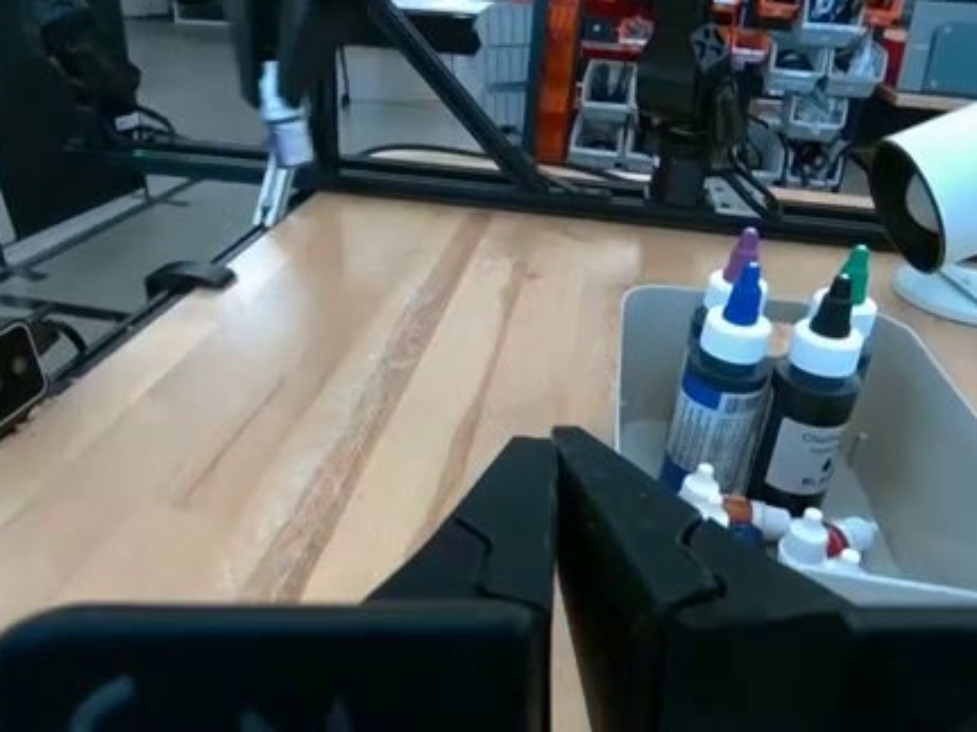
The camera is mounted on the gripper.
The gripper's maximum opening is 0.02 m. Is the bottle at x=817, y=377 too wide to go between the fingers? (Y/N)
Y
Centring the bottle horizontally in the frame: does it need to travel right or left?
Left
